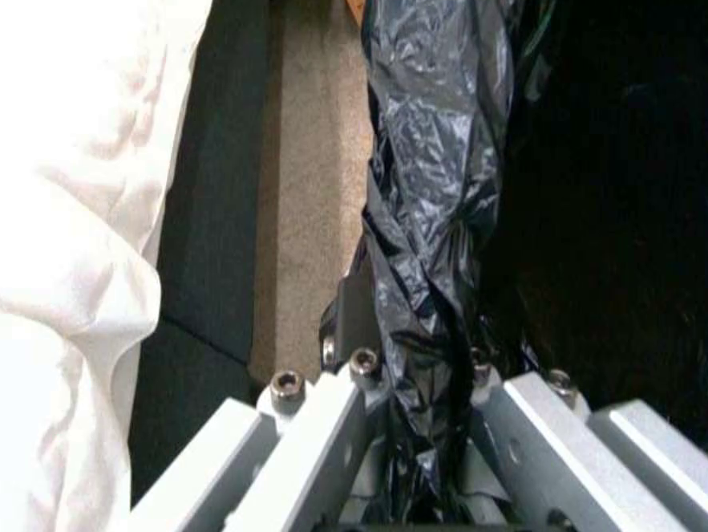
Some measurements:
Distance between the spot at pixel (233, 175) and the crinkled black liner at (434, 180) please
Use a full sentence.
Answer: The vector from the spot at pixel (233, 175) to the crinkled black liner at (434, 180) has a length of 40.5 cm.
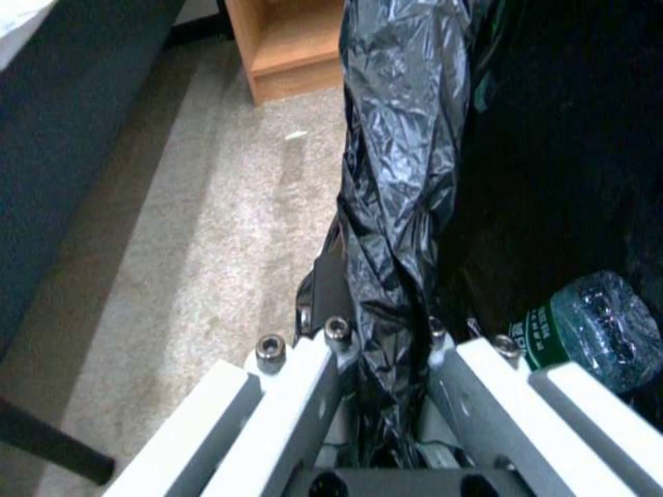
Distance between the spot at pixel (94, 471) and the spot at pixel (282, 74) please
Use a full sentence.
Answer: The vector from the spot at pixel (94, 471) to the spot at pixel (282, 74) has a length of 66.1 cm.
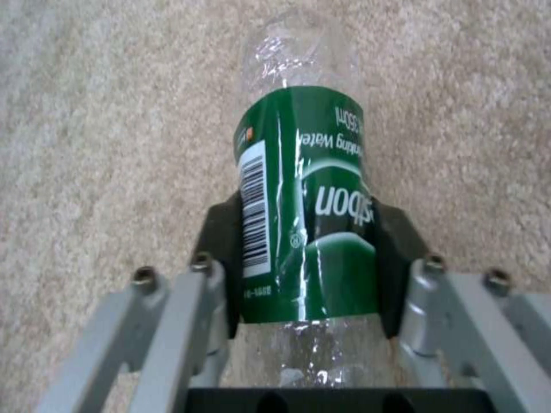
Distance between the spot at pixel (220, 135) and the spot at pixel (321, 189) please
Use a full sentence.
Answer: The vector from the spot at pixel (220, 135) to the spot at pixel (321, 189) has a length of 8.5 cm.
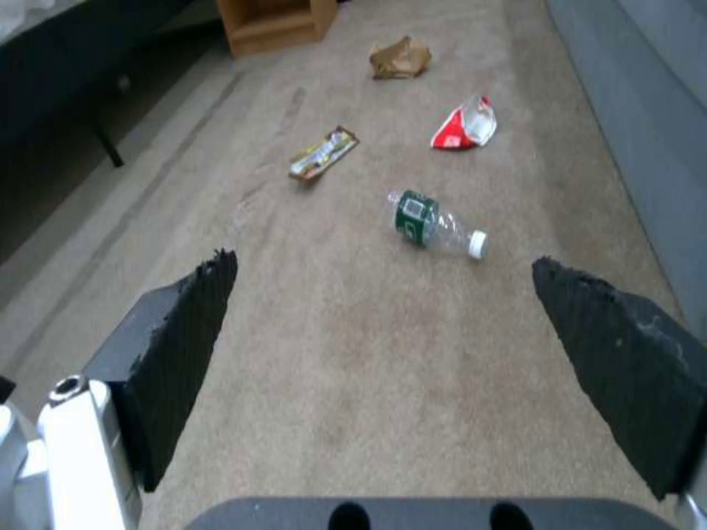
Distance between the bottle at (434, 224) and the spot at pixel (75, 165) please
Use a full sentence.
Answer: The vector from the bottle at (434, 224) to the spot at pixel (75, 165) has a length of 123.5 cm.
